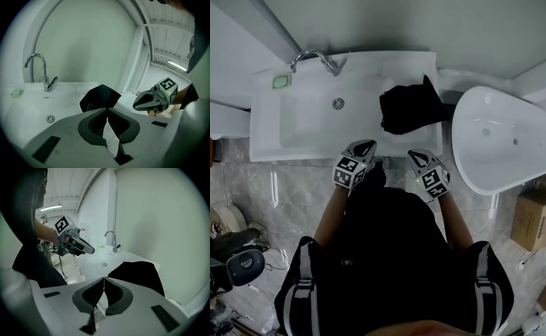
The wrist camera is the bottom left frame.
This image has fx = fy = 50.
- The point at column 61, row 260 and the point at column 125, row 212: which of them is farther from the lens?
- the point at column 61, row 260
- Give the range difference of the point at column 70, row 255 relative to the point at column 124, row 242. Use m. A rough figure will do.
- about 1.32 metres
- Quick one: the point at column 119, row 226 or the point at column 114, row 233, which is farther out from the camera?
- the point at column 119, row 226
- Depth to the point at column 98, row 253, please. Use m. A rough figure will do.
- about 0.78 metres
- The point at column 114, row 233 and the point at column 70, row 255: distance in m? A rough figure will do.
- about 2.26 metres
